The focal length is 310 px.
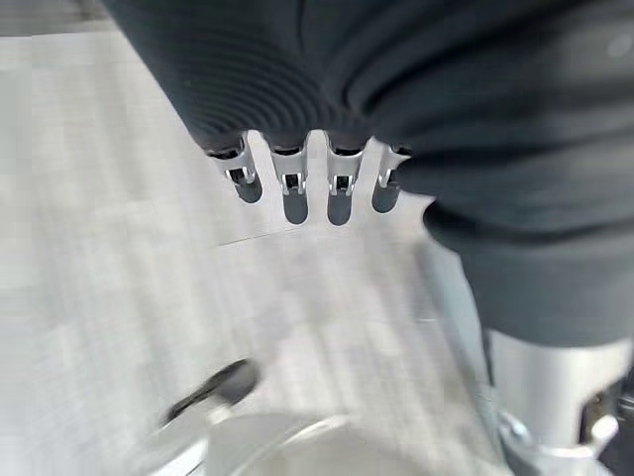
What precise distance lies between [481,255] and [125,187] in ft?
2.300

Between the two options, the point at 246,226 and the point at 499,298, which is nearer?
the point at 499,298

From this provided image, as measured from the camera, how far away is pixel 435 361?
71.3cm

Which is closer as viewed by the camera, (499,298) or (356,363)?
(499,298)

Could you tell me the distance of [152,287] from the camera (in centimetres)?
59.2

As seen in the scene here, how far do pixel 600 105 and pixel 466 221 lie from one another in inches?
1.30

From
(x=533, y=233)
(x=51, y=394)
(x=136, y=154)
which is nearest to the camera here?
(x=533, y=233)

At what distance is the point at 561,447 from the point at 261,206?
2.068ft

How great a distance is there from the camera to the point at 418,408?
681 millimetres

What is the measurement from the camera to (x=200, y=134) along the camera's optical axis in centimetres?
9.0

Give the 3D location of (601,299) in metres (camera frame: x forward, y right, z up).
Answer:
(0.066, 0.059, -0.009)

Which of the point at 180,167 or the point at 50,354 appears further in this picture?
the point at 180,167

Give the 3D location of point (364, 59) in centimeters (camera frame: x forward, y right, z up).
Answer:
(5.2, 0.7, 3.3)

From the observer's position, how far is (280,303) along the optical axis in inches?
25.42

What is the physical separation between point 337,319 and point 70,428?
1.642ft

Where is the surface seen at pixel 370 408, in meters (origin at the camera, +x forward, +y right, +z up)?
(0.653, 0.098, -0.319)

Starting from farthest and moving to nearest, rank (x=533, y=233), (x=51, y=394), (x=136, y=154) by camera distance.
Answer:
1. (x=136, y=154)
2. (x=51, y=394)
3. (x=533, y=233)

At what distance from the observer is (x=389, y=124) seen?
0.211 ft

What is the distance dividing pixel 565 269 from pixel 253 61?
3.02 inches

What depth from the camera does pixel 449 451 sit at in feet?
2.234

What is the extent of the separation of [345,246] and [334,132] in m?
0.624

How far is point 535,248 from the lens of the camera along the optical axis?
6.6 centimetres

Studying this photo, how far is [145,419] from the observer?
541mm
